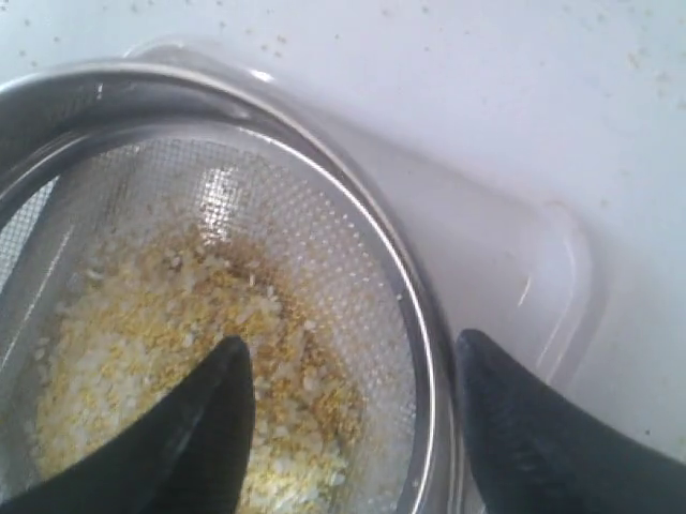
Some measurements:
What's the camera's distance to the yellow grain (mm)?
188 millimeters
